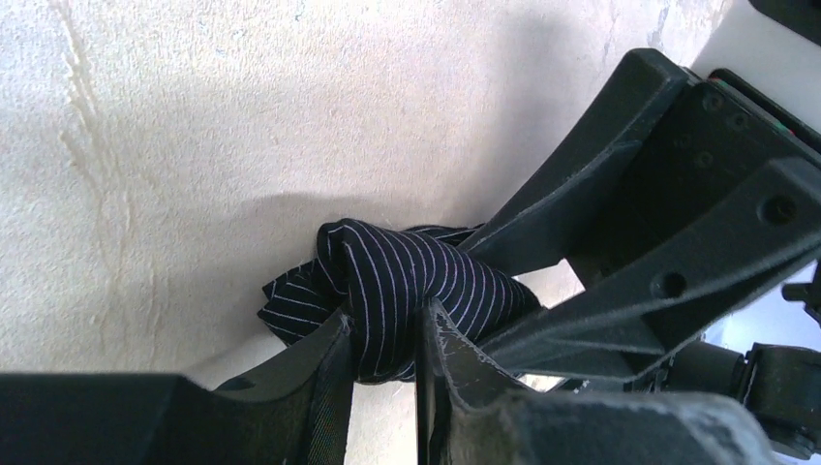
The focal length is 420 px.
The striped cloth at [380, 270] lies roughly 2 cm from the fingertips.
